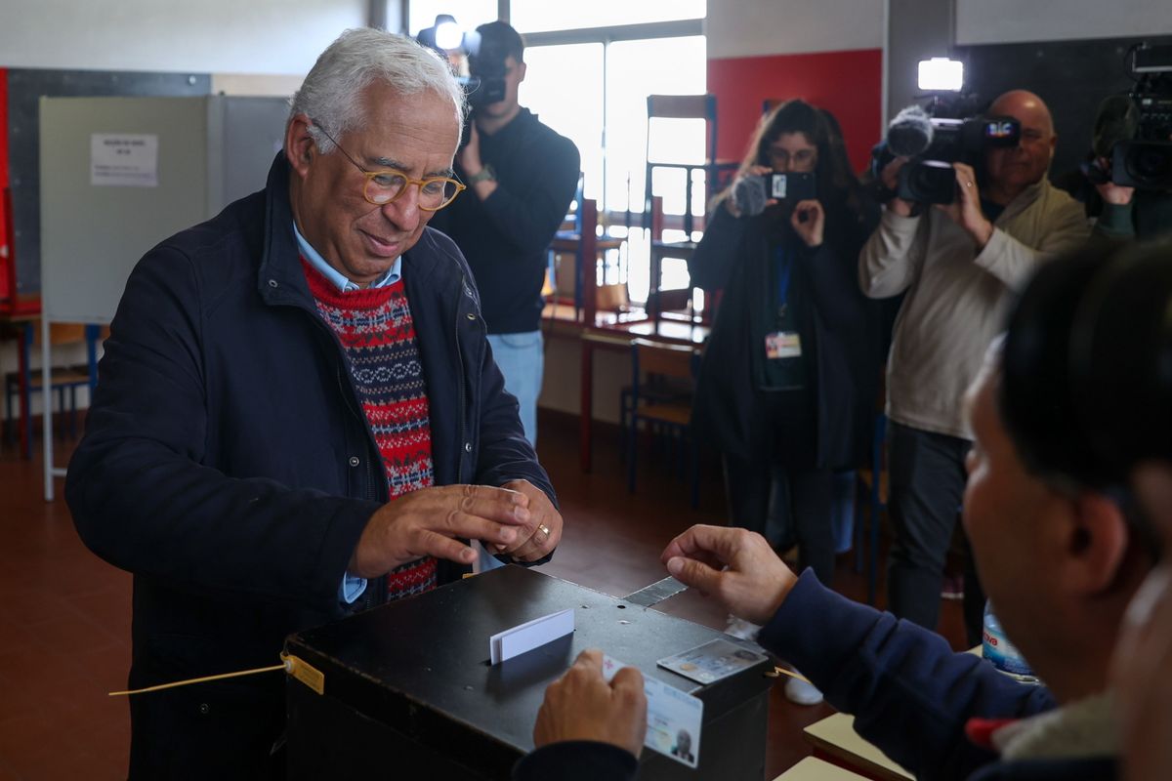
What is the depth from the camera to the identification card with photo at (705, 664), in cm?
107.3
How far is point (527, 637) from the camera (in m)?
1.104
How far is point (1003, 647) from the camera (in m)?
1.654
